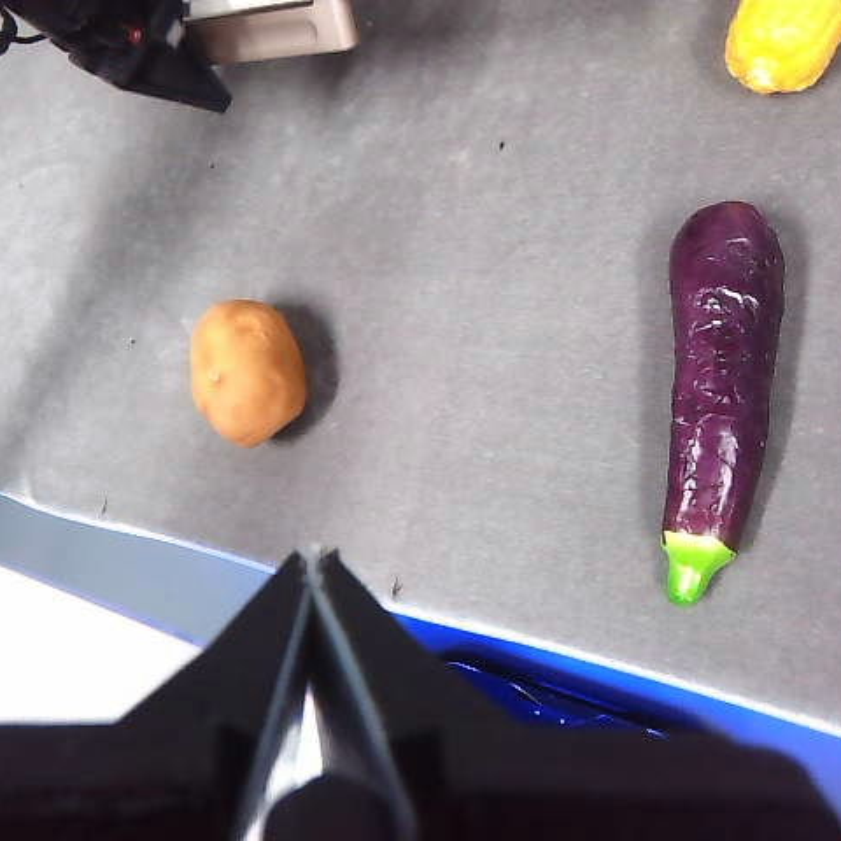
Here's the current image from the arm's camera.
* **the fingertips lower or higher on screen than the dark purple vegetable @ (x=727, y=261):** lower
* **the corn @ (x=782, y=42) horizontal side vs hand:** right
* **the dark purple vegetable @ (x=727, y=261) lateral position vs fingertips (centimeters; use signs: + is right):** +16.4
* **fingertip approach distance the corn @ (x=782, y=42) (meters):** 0.257
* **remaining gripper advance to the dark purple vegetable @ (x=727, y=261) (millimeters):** 202
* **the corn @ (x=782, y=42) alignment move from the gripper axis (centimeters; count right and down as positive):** +19.9, -10.0
